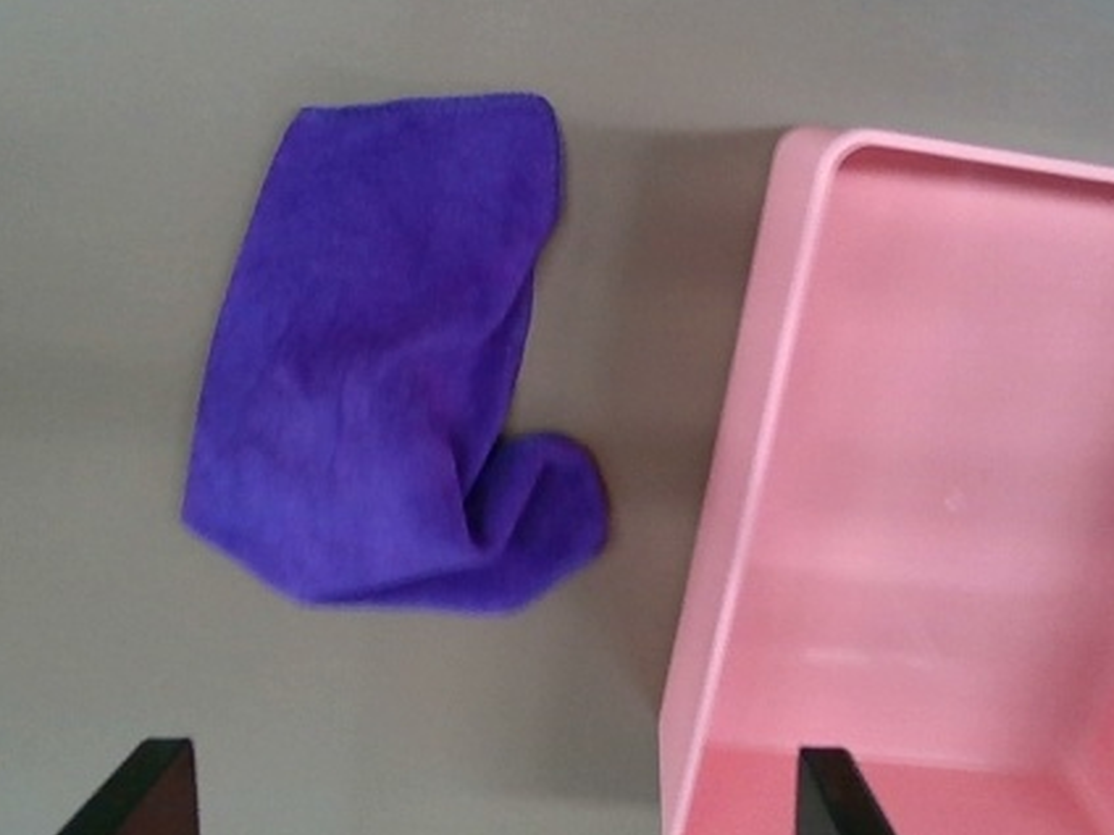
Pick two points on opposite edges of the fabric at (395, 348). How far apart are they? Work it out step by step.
Real span ≈ 22.2 cm
Endpoints: (395, 103), (395, 605)
Apparent span = 605 - 103 = 502 px
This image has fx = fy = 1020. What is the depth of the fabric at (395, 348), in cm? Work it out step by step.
Distance from the camera = focal length × real span / apparent span = 1020 × 22.2 / 502 = 45.1 cm
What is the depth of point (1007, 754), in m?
0.512
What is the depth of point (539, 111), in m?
0.393
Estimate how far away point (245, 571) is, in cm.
47.1
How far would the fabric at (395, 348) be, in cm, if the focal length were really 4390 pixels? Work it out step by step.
Distance from the camera = focal length × real span / apparent span = 4390 × 22.2 / 502 = 194.1 cm
